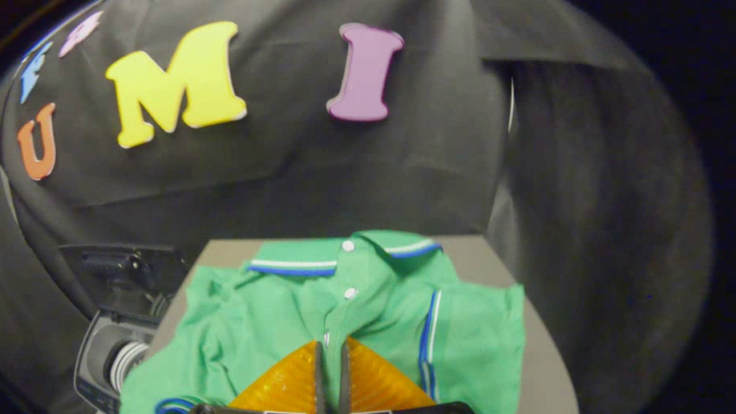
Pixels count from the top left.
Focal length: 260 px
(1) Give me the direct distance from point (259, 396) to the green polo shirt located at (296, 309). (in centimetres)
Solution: Looks like 10.5 centimetres.
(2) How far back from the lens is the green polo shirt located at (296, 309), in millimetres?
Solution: It's 172 millimetres away.
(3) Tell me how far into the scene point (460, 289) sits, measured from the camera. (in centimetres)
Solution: Depth: 19.3 centimetres.
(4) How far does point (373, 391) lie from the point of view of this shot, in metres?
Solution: Close to 0.079 metres.
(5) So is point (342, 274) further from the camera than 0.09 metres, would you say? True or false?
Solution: True.
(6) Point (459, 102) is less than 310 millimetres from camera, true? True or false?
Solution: False.
